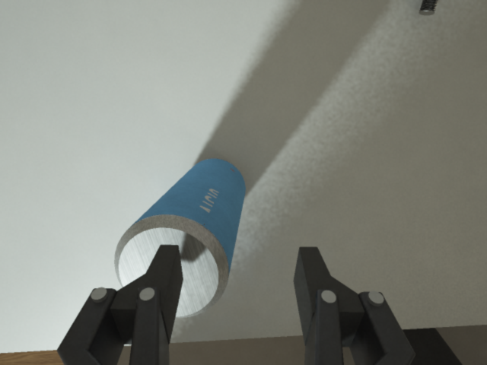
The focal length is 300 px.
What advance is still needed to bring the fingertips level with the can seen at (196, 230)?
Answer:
Around 0.01 m to go.
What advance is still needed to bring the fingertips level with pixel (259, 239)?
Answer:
Around 0.11 m to go.
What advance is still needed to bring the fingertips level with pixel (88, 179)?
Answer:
Around 0.14 m to go.
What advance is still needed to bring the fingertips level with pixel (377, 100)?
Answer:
Around 0.15 m to go.
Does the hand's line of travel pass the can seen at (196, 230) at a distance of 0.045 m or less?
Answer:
yes
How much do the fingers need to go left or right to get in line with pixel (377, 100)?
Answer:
About 0.11 m right.
